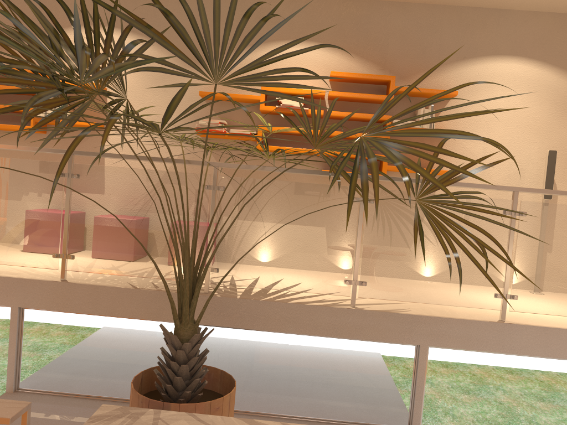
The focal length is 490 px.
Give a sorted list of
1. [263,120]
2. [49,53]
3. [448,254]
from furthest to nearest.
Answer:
[263,120]
[448,254]
[49,53]

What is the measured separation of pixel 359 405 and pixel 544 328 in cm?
132

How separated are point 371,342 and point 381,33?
2.90 m

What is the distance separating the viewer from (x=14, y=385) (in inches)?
134

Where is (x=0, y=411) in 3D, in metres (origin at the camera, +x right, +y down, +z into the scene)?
(-1.27, 0.89, 2.21)

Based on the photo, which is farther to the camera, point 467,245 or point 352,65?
point 352,65

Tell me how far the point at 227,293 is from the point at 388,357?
1.18m

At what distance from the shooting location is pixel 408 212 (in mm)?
3257

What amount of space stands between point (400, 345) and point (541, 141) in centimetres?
260

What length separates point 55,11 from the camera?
4.73 meters

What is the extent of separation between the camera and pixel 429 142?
4.64 meters

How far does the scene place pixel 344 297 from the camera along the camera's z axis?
3616mm

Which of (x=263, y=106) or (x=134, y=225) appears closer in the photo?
(x=134, y=225)

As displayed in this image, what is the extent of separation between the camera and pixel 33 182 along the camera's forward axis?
3351 mm

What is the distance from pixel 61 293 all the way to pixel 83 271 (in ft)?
0.65

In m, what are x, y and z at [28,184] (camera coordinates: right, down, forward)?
(-1.74, -0.19, 3.35)

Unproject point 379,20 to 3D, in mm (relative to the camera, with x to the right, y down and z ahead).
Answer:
(897, -1802, 4611)

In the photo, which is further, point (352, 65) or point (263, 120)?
point (352, 65)

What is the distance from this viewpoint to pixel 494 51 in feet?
15.0

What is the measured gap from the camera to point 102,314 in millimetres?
3335

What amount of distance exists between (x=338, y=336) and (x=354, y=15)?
3.02 meters

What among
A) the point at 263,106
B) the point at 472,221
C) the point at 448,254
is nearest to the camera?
the point at 448,254

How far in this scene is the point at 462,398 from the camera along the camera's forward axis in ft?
10.8
